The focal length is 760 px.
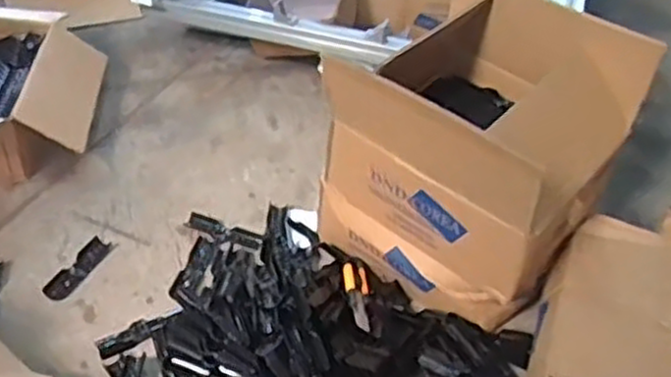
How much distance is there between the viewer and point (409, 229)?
1041 mm

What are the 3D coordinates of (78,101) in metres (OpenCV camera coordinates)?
(-0.461, -0.155, 1.314)

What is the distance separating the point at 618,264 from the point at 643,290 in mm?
48

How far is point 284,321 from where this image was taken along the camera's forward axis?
1028mm

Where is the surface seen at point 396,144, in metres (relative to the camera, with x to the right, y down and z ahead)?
(0.074, -0.056, 0.963)

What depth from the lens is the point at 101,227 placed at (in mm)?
1201

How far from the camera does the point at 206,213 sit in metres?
1.229

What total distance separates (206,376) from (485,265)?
0.378 m

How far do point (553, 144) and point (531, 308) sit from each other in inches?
9.00

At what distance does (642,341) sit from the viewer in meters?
0.954

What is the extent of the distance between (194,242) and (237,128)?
312mm

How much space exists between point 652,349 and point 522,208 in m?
0.240

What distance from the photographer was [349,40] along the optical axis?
1.395 m

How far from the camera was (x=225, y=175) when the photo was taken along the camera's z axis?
1.310 m

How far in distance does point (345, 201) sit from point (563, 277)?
1.004ft

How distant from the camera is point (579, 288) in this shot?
3.337 feet

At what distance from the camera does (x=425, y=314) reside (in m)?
1.092

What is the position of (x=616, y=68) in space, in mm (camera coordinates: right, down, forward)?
(357, -156, 1006)
